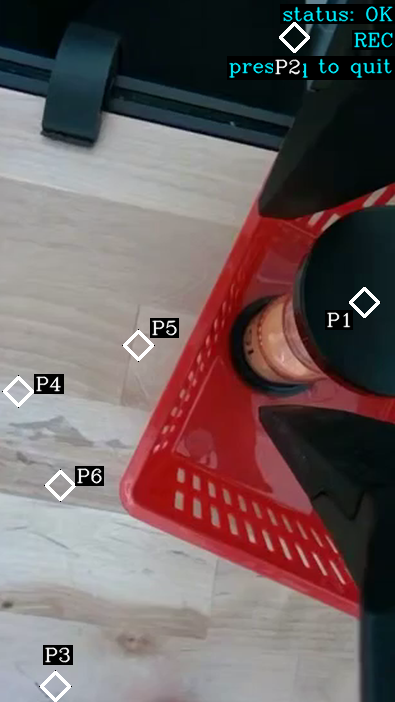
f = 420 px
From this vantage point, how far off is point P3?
7 inches

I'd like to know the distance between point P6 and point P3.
3 inches

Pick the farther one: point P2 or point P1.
point P2

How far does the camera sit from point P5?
7 inches

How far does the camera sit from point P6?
7 inches

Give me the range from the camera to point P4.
7 inches

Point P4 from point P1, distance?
6 inches

